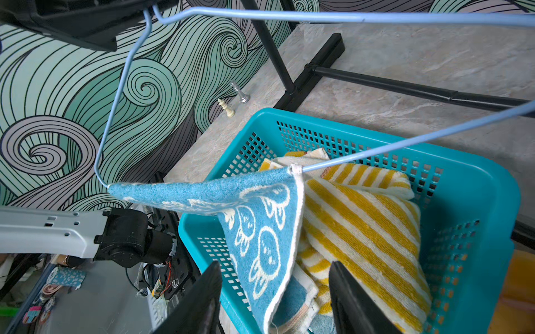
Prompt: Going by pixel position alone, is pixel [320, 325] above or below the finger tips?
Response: below

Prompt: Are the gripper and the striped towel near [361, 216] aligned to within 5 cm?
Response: no

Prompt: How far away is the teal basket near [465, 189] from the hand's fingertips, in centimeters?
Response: 21.6

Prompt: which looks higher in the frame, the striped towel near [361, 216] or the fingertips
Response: the striped towel near [361, 216]

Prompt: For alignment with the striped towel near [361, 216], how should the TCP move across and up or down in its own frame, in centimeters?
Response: right 8.3, down 3.2

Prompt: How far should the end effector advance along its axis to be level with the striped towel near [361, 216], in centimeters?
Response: 7.7

